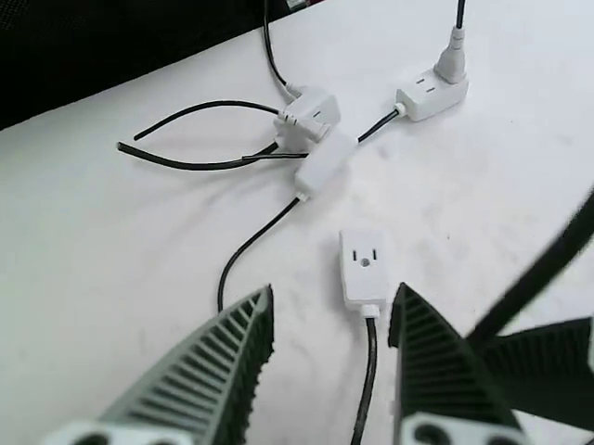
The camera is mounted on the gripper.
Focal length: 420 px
The white outlet socket located at column 362, row 266 is it farther from camera than the surface at column 172, row 208? Yes or no?
=> no
The surface at column 535, row 359 is it farther from camera than the surface at column 313, row 160? Yes or no?
=> no
The surface at column 481, row 134 is it farther from camera than the surface at column 97, row 426? Yes or no?
=> yes
